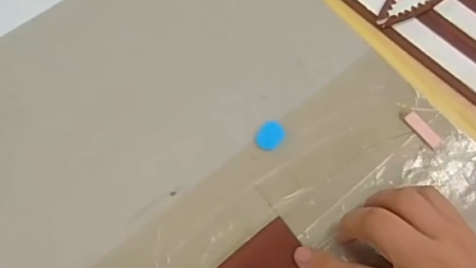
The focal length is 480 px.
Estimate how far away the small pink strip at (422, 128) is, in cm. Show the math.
Edges: (405, 113), (439, 147)
True span: about 3.4 cm
Apparent span = sqrt((439 - 405)^2 + (147 - 113)^2) = 48 px
Depth = focal length * true span / apparent span = 480 * 3.4 / 48 = 34.0 cm
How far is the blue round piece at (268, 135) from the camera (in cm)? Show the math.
Edges: (254, 136), (285, 136)
True span: about 2.2 cm
Apparent span = 285 - 254 = 31 px
Depth = focal length * true span / apparent span = 480 * 2.2 / 31 = 34.1 cm
